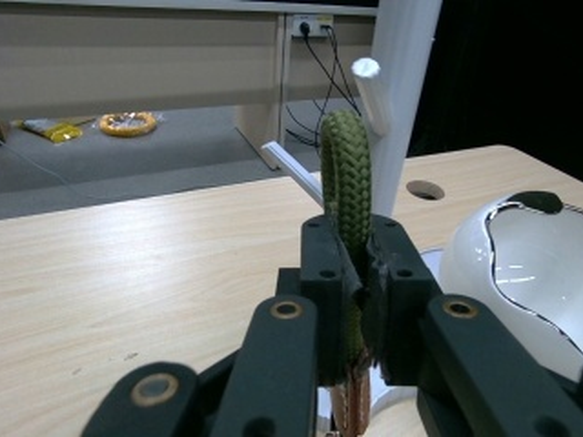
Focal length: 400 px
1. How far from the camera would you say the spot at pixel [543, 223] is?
26.9 cm
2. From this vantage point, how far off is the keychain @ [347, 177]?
9.5 cm
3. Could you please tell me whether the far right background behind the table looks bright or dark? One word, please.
Dark
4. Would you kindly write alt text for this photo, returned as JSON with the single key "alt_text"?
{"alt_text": "A black robotic gripper holds a looped green braided cord in front of a white stand with pegs on a light wooden table."}
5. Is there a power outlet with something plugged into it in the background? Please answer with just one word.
Yes
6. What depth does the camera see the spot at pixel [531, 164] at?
57.5 cm
